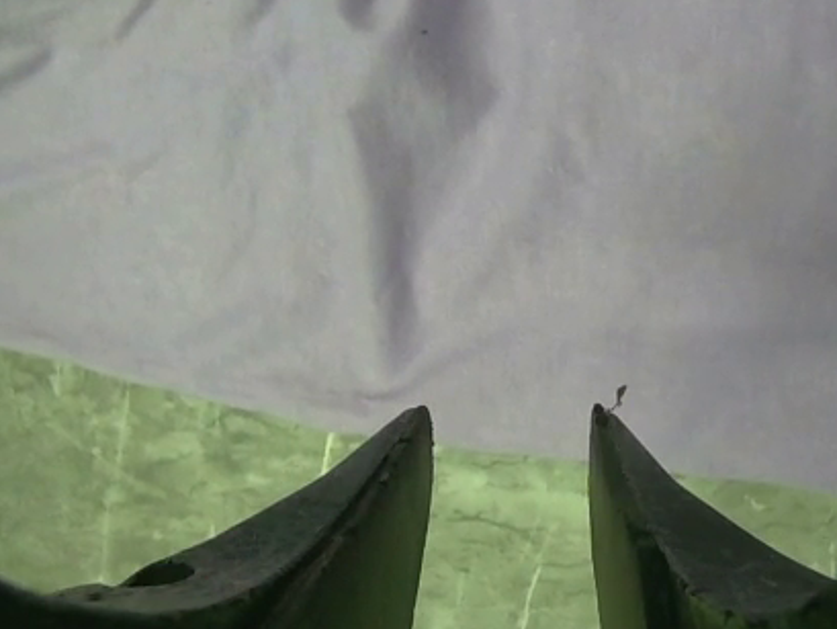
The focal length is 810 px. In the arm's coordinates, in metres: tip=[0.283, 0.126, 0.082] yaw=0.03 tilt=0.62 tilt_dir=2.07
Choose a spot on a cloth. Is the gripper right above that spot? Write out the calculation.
Cloth: at (326, 134)
Spot straight below the gripper: (602, 315)
Offset right in the image ≈ -0.078 m
Offset up in the image ≈ 0.044 m
Image right, in the arm's axes = (cos(yaw), sin(yaw)) = (cos(0.03), sin(0.03)) = (1.000, 0.030)
Image up, in the arm's axes = (-sin(yaw), cos(yaw)) = (-0.030, 1.000)
Move = offset right × image right + offset up × image up = -0.078 × (1.000, 0.030) + 0.044 × (-0.030, 1.000) = (-0.079, 0.042) m
Goal = tip + move = (0.283, 0.126) + (-0.079, 0.042) = (0.204, 0.168) m
Length of the move = √((-0.079)² + 0.042²) = 0.089 m
Lined up (within 0.02 m)? 0.089 ≥ 0.02, so no
